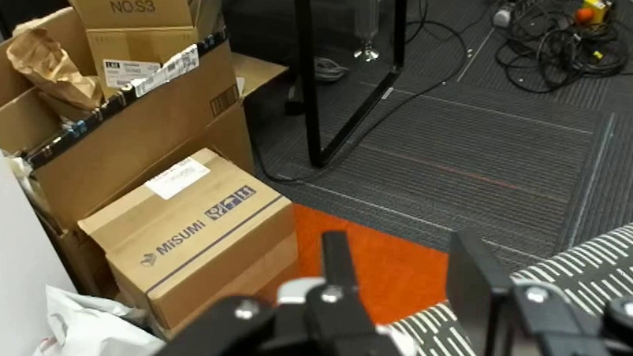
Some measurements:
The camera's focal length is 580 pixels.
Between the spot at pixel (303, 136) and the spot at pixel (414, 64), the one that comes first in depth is the spot at pixel (303, 136).
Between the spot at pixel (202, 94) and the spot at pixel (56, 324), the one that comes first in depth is the spot at pixel (56, 324).
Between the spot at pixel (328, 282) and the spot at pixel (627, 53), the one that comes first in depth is the spot at pixel (328, 282).
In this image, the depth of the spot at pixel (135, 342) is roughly 27.7 inches.
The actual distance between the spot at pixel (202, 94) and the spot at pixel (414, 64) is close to 29.9 inches.
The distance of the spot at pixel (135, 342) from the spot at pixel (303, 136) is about 31.6 inches.
